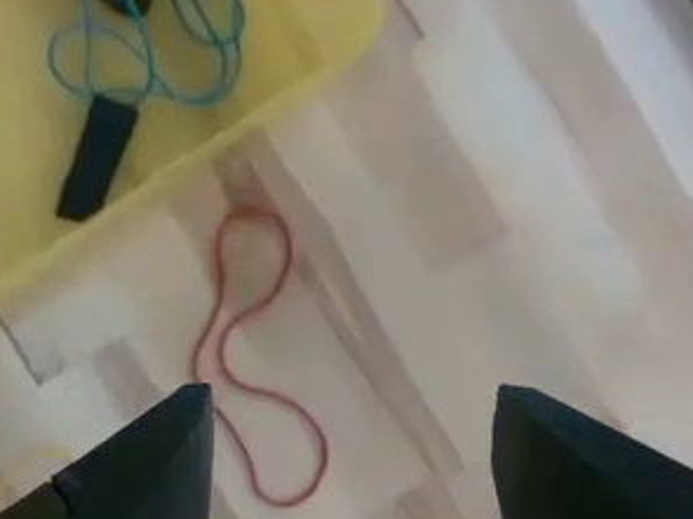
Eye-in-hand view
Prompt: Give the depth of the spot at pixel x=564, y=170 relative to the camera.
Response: 37.1 centimeters

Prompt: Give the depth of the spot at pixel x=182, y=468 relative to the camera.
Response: 8.3 centimeters

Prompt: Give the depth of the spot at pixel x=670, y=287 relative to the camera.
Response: 37.6 centimeters

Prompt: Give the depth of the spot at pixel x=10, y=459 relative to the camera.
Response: 31.7 centimeters

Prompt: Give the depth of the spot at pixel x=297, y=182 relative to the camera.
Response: 34.8 centimeters

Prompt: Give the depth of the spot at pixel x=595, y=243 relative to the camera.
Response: 37.1 centimeters

